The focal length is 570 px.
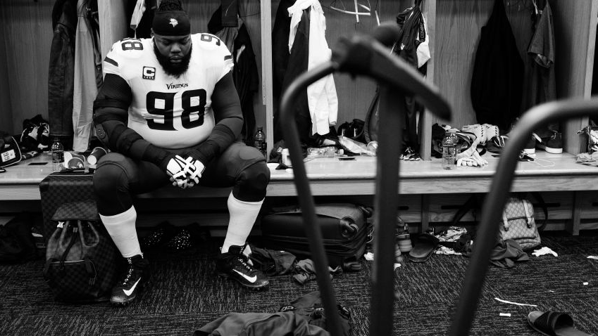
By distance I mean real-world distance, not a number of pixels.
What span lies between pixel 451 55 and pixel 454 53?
0.07ft

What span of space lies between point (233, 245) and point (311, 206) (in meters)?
2.02

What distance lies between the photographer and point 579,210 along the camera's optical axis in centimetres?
316

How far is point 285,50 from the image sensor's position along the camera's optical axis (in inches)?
129

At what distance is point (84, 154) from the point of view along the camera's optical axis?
3232 millimetres

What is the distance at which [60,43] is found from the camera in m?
3.20

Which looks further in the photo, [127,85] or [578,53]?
[578,53]

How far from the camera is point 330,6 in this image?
3593 mm

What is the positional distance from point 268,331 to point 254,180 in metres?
0.79

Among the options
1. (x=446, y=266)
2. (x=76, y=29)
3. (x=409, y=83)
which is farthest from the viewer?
(x=76, y=29)

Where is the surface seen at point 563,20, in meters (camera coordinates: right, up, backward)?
(1.51, 0.84, -3.29)

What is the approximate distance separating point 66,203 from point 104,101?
0.48m

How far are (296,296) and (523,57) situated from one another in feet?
7.05

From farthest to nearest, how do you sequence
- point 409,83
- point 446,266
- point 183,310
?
point 446,266 > point 183,310 > point 409,83

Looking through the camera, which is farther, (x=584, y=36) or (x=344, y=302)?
(x=584, y=36)

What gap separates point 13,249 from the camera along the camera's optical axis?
281 cm

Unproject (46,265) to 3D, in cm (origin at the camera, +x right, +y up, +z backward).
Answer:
(-104, -40, -235)

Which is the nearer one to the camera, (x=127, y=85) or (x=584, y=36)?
(x=127, y=85)

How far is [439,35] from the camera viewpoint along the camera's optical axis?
363cm

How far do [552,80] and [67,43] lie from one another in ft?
9.06

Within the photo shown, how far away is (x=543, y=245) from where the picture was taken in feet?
9.79

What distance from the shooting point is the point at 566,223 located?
127 inches

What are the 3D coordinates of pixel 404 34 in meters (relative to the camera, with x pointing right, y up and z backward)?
(0.57, 0.72, -3.08)
